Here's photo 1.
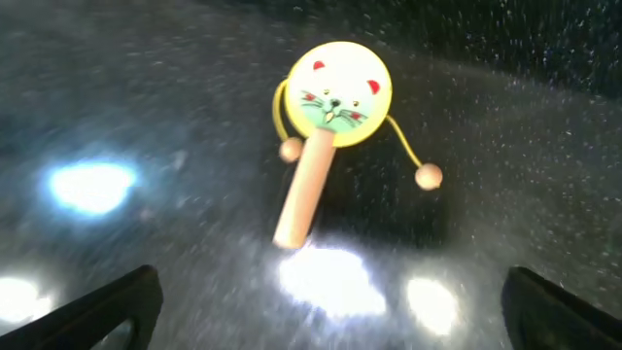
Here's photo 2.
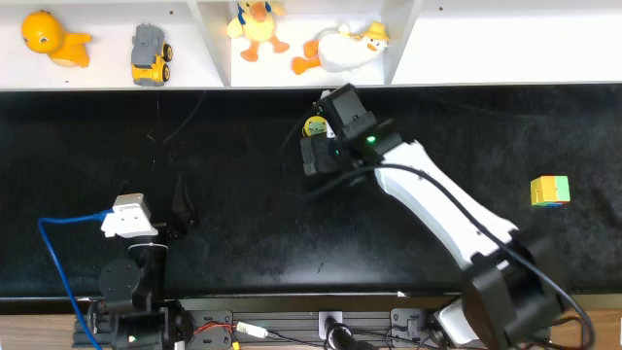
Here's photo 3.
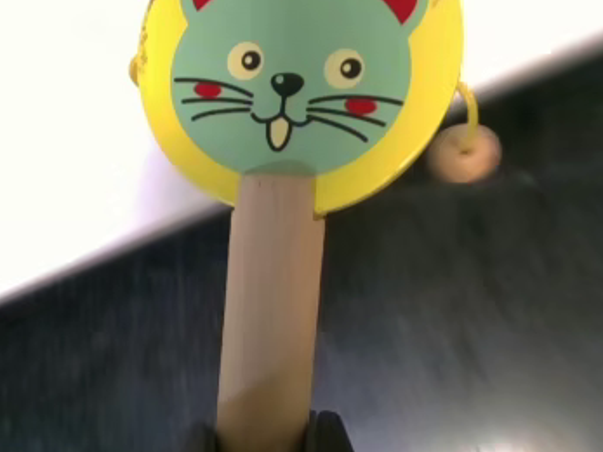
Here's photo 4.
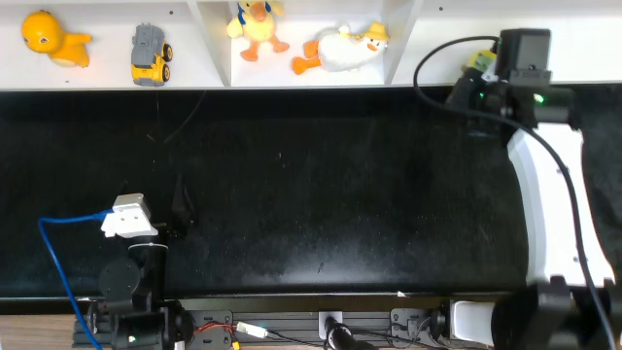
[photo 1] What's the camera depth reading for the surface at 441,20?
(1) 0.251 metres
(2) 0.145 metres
(2)
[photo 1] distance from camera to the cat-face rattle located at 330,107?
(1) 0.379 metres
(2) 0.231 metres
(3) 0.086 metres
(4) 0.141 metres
(4)
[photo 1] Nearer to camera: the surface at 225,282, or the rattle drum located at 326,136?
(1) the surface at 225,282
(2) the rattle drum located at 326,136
(2)
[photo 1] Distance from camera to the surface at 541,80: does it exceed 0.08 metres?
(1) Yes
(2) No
(1)
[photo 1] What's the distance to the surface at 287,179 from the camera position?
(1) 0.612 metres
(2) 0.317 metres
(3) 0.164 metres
(3)
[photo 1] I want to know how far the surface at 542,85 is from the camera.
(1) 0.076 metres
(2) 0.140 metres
(2)
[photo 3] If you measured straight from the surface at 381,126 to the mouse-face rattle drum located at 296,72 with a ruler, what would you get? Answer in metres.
0.015 metres
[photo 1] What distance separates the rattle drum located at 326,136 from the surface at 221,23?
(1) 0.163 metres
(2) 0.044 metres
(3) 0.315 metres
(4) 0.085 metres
(4)
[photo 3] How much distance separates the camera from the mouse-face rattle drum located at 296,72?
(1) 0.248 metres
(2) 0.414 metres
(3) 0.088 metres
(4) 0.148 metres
(3)
